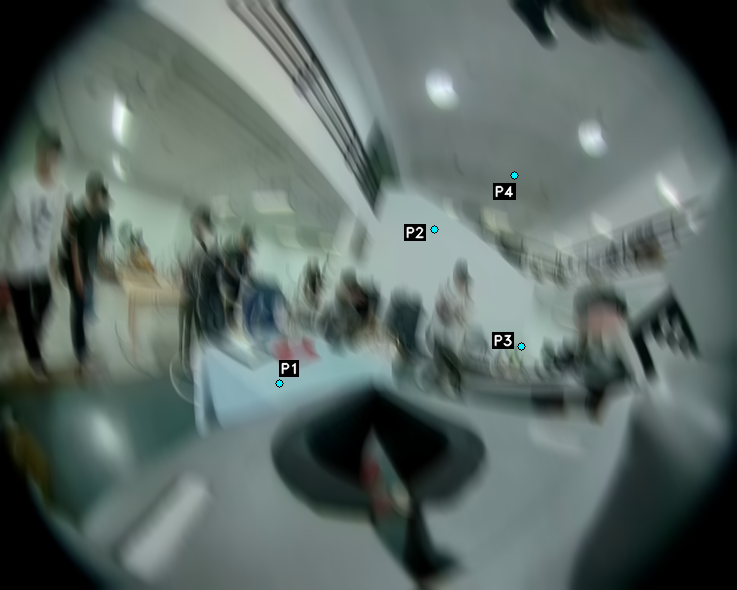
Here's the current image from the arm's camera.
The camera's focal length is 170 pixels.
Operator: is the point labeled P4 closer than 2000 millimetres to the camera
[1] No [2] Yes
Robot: [1]
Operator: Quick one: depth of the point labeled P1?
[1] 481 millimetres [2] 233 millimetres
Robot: [1]
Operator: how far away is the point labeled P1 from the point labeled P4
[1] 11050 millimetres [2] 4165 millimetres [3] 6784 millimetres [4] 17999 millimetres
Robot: [3]
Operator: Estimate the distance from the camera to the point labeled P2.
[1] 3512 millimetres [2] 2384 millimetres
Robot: [1]
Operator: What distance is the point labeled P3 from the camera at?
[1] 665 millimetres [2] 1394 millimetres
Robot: [2]
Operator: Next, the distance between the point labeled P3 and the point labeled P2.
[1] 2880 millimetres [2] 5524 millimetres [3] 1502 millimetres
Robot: [1]
